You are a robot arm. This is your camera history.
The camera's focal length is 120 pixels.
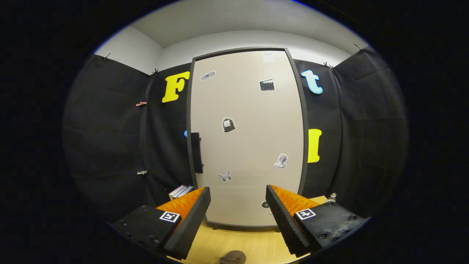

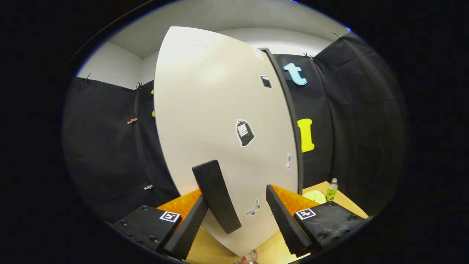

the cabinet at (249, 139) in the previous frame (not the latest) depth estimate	34.5 centimetres.
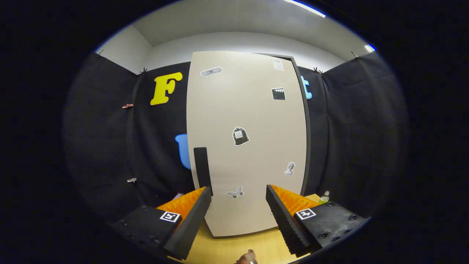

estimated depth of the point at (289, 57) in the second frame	89.4 centimetres.
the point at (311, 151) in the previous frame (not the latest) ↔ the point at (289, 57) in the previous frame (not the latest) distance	110.4 centimetres.
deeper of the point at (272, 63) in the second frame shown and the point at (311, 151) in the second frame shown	The point at (311, 151) in the second frame shown.
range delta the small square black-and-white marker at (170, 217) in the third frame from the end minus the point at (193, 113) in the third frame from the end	-32.4 centimetres.
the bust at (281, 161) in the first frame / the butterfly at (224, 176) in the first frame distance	18.5 centimetres.
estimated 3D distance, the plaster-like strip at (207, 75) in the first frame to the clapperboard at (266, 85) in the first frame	21.1 centimetres.
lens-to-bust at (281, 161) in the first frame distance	32.7 centimetres.
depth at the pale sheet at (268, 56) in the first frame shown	32.3 centimetres.
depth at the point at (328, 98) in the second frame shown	87.0 centimetres.
